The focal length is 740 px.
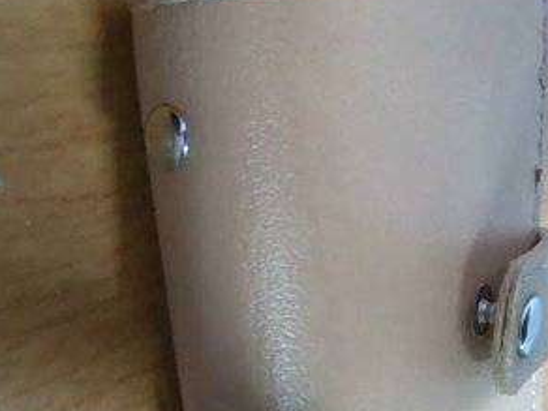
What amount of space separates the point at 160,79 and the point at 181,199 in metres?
0.013

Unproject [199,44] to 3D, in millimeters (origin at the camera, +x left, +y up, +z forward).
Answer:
(7, 16, 75)

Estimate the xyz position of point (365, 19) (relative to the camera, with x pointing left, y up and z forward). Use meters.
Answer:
(-0.010, 0.021, 0.085)

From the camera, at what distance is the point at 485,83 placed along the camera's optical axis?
0.108 metres

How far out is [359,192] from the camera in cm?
8.7

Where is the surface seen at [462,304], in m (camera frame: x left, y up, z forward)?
(-0.028, -0.015, 0.110)

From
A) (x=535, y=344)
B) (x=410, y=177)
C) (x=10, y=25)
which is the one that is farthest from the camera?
(x=535, y=344)

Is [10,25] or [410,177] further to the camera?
[410,177]

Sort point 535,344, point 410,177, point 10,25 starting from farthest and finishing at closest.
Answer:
point 535,344 → point 410,177 → point 10,25

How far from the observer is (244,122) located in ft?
0.253

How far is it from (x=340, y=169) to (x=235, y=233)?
15 millimetres

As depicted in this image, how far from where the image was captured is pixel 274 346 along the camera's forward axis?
8.2 cm

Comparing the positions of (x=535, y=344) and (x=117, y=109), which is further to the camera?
(x=535, y=344)

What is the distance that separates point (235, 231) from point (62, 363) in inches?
0.97

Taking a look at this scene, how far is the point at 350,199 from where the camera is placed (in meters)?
0.086

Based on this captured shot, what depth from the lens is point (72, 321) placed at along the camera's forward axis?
0.081 meters

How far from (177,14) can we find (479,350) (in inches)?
2.82

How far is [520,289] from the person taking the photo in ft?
0.359

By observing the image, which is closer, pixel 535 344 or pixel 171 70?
pixel 171 70

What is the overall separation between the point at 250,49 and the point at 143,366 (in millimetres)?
40

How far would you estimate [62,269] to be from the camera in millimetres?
80

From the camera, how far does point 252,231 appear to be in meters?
0.079
